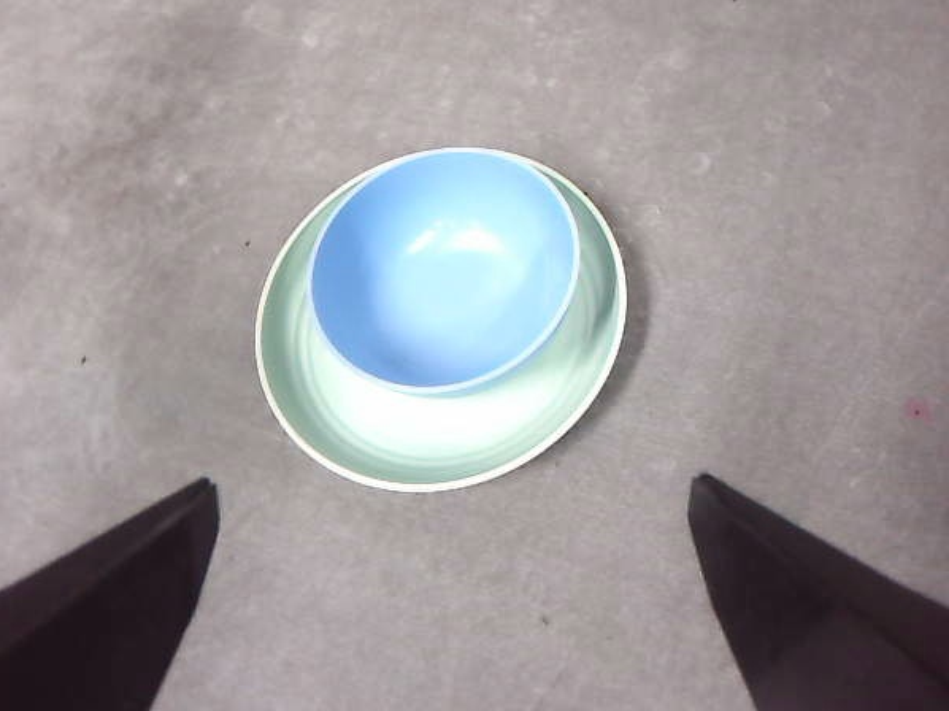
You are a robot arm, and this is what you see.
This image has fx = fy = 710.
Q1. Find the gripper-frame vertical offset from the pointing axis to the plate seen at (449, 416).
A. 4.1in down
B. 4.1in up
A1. A.

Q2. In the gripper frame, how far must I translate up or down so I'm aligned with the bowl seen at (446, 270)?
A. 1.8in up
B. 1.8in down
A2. B.

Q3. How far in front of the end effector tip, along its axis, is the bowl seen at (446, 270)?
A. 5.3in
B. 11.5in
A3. B.

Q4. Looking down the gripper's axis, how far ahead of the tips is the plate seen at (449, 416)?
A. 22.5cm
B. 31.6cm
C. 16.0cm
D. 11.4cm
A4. A.

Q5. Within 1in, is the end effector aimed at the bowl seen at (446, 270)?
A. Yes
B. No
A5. B.

